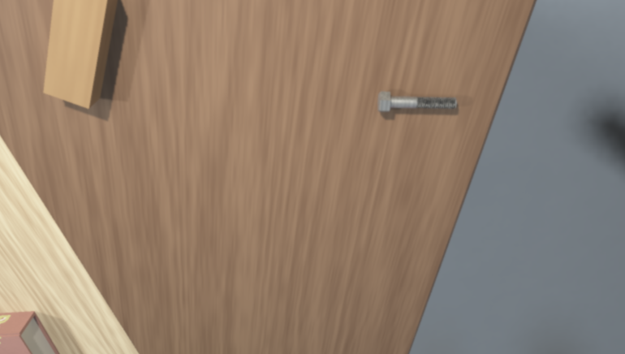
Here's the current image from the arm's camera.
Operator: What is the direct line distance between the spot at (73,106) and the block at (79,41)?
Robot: 36 mm.
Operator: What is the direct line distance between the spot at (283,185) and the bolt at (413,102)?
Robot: 71 mm.
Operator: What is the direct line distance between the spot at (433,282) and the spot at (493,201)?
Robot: 1017 mm.
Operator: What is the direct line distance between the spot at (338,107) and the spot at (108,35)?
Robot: 94 mm.
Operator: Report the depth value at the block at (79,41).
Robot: 172 mm.
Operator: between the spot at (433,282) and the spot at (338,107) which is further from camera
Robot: The spot at (433,282).
